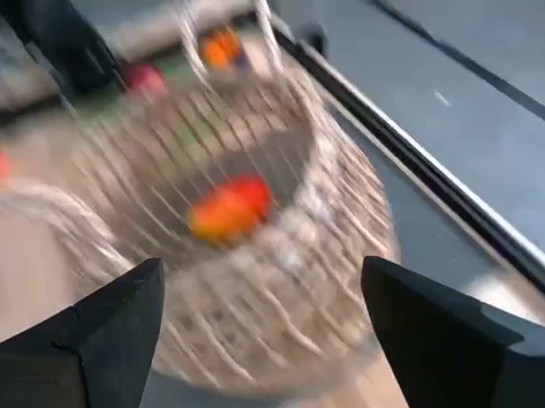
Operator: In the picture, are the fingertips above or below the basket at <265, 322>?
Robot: In the picture, the fingertips are above the basket at <265, 322>.
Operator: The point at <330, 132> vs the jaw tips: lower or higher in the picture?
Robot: The point at <330, 132> is higher in the picture.
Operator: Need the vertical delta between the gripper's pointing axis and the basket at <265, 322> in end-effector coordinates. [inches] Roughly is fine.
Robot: Relative to where the jaws point in the wrist view, the basket at <265, 322> is 5 in down.
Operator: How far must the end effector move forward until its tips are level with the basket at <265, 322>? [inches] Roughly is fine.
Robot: Along where the gripper points, the separation between its tips and the basket at <265, 322> is 5 in.
